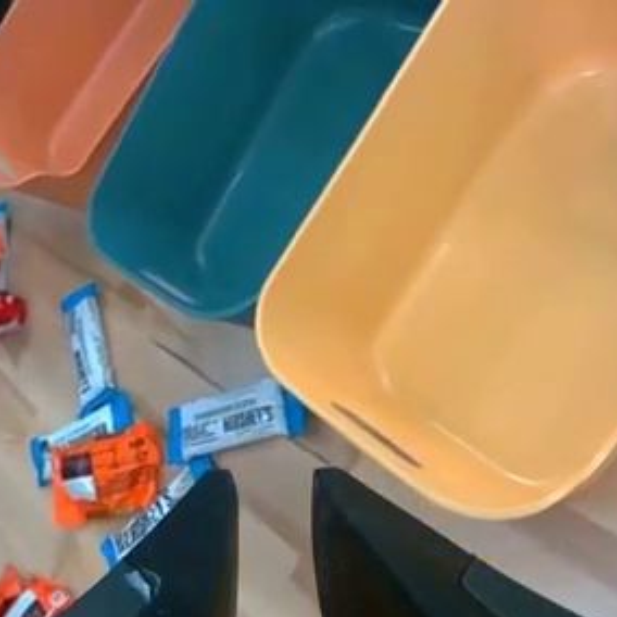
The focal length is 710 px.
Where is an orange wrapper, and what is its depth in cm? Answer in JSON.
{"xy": [107, 468], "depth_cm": 41.9}
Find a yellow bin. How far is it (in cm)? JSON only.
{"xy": [589, 161], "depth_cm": 29.6}
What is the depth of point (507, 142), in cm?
31.4
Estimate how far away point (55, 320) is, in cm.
50.1
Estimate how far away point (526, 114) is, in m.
0.311
